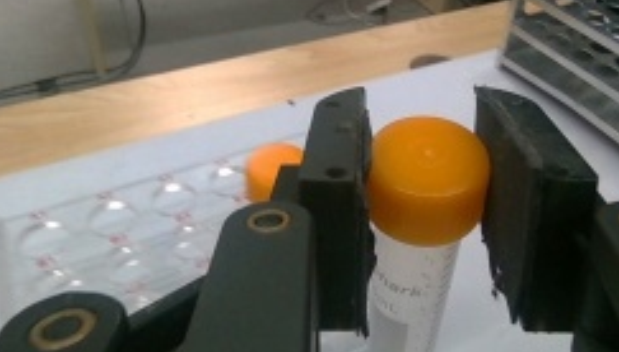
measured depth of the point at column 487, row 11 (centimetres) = 55.8
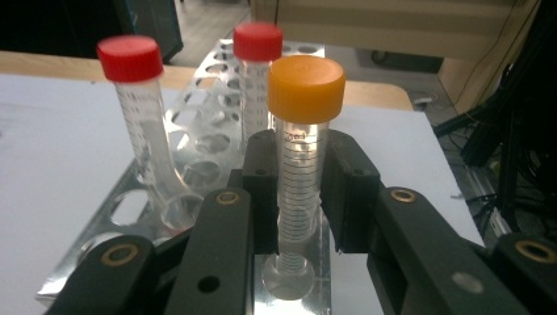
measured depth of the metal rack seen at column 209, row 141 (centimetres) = 16.2
